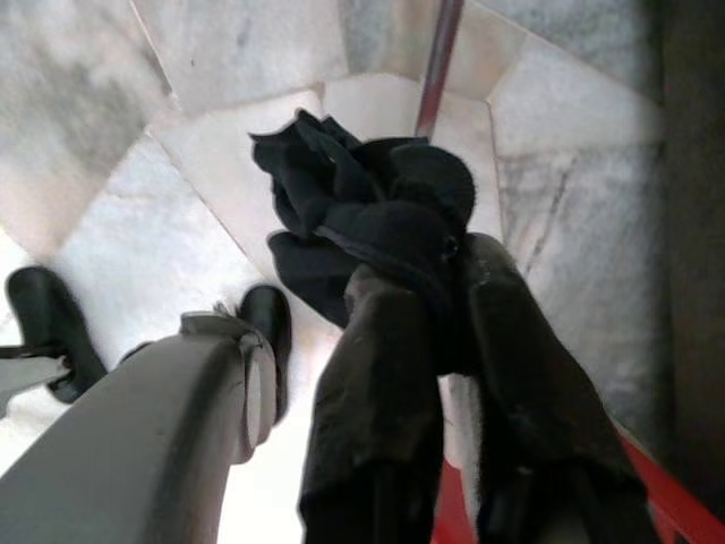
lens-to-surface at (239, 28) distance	604 mm
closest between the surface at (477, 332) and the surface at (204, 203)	the surface at (477, 332)
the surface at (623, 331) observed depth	690 mm
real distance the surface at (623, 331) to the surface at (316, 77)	578 mm
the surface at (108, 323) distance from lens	622 mm
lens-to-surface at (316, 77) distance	613 mm
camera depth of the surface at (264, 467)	663 mm
